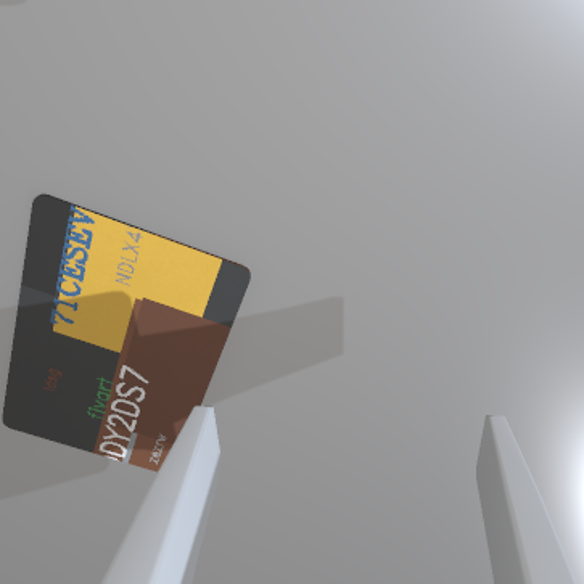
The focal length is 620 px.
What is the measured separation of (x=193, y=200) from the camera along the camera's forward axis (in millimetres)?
145

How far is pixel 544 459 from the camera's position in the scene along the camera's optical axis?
0.18 m

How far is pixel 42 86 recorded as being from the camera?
0.440ft

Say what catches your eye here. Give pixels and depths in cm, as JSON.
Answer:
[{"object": "card", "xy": [115, 333], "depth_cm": 17.1}]

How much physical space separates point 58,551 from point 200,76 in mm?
188

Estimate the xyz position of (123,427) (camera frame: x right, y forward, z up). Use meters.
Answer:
(-0.050, 0.192, -0.040)

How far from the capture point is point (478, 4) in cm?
11.3

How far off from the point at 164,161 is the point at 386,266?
0.06 meters

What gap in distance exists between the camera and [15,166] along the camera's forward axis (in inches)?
5.76

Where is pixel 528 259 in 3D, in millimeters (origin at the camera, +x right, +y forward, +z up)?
(57, 143, 8)

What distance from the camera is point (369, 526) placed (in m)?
0.21

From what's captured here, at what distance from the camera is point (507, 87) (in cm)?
12.1

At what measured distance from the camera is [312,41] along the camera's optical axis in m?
0.12
